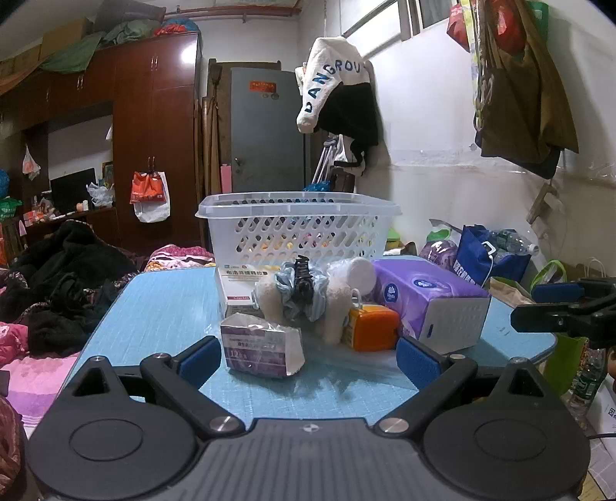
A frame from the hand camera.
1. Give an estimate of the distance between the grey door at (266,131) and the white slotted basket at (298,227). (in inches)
about 101.4 in
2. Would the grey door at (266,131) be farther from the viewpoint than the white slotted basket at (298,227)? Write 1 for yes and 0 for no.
1
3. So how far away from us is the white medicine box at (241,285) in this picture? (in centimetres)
about 29.2 cm
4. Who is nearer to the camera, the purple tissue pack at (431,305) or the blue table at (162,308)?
the purple tissue pack
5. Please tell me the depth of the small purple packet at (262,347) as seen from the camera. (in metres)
about 0.236 m
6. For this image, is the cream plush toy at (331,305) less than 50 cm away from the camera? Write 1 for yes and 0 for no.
1
